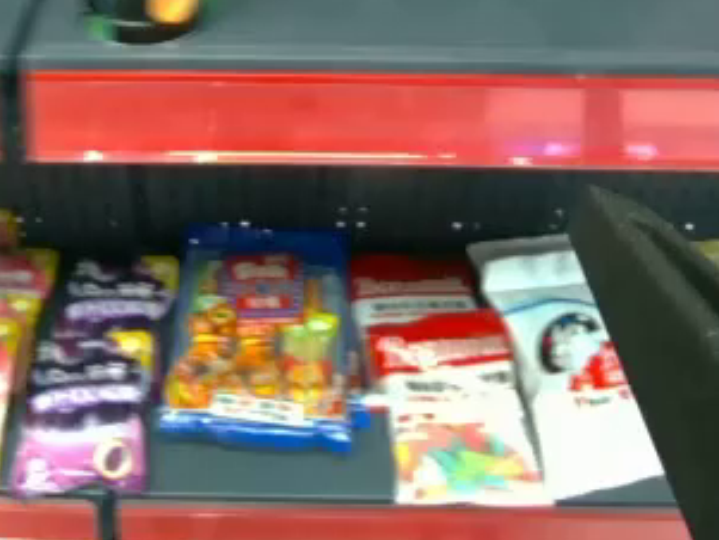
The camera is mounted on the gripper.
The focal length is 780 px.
Q: How far away does the surface at <536, 402> sit from the point where this was shot?
A: 704 mm from the camera.
Q: How much distance separates the camera from the surface at <392, 491>?
A: Close to 652 mm.
Q: Looking at this photo, is the surface at <240, 383> or the surface at <230, 244> farther from where the picture was taken?
A: The surface at <230, 244> is farther.
Q: Tell me if the surface at <514, 335> is farther away than the surface at <600, 29>.
A: yes
Q: How far away does the surface at <378, 89> sit from the point where this was shot?
A: The camera is 336 mm from the surface at <378, 89>.
Q: Let me check the distance from the surface at <230, 244> to the surface at <240, 383>.
A: About 161 mm apart.
